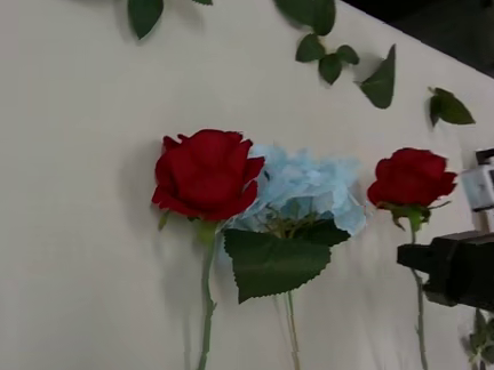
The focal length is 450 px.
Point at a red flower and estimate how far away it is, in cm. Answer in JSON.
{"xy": [205, 174], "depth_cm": 34.0}
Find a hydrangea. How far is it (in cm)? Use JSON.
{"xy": [300, 184], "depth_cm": 36.8}
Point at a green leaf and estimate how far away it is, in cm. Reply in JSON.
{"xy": [256, 265], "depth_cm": 34.7}
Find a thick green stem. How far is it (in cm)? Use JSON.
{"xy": [208, 308], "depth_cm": 38.6}
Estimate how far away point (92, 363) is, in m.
0.317
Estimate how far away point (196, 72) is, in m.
0.426
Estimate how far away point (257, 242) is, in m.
0.365
